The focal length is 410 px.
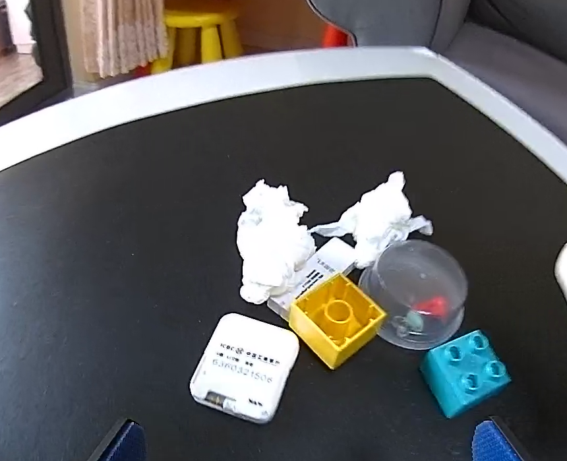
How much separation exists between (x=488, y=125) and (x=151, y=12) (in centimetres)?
110.2

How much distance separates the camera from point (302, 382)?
17.7cm

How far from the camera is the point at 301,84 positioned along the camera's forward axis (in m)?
0.402

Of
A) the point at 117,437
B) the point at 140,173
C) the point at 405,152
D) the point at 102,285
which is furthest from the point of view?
the point at 405,152

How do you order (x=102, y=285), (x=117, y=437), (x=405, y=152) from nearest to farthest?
(x=117, y=437), (x=102, y=285), (x=405, y=152)

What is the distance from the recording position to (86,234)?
23.9cm

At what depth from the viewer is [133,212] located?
9.98 inches

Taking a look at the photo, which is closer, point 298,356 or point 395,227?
point 298,356

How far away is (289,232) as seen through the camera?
7.66 inches

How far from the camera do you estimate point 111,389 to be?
168mm

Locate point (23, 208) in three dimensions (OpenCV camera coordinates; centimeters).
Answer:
(-19.1, -2.6, 25.6)

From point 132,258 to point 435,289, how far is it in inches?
6.64

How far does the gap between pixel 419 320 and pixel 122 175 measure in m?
0.224

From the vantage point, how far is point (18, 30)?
5.355 ft

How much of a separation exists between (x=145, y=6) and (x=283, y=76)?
948 mm

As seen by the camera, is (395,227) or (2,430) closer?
(2,430)

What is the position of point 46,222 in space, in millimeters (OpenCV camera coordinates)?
(-162, -13, 246)

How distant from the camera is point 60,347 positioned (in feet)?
0.597

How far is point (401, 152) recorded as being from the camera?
323 millimetres

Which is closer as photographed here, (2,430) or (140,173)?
(2,430)

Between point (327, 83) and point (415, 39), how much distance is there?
0.867 feet

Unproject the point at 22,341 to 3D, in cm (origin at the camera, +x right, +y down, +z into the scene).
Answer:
(-14.4, 5.2, 18.2)
